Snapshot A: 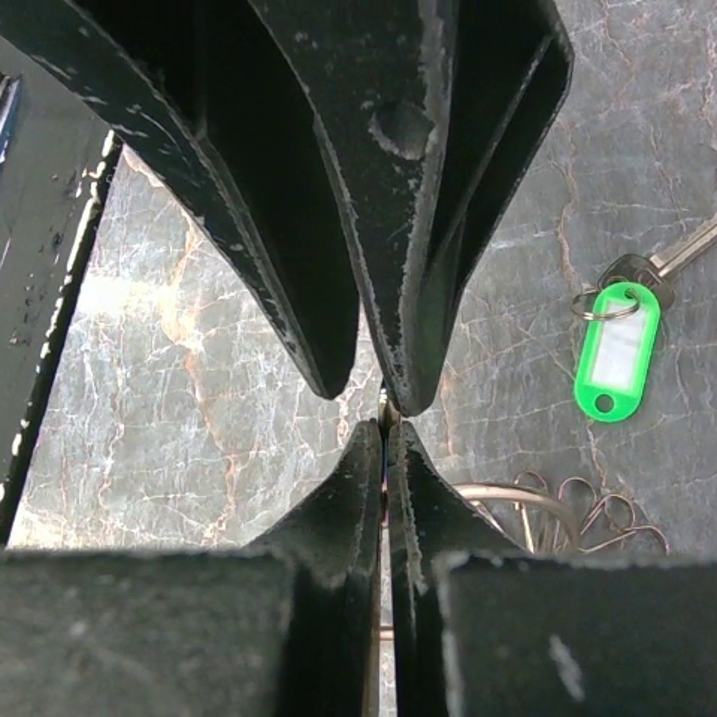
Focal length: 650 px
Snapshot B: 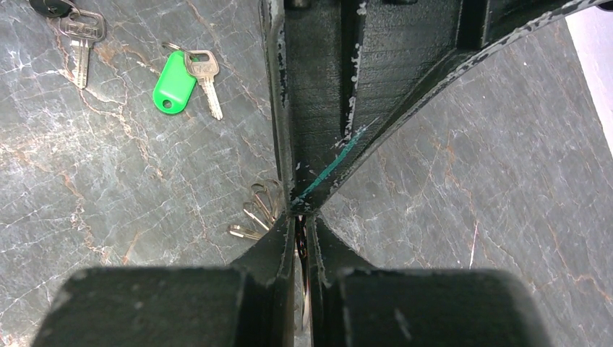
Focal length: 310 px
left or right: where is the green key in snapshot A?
right

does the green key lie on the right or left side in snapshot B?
left

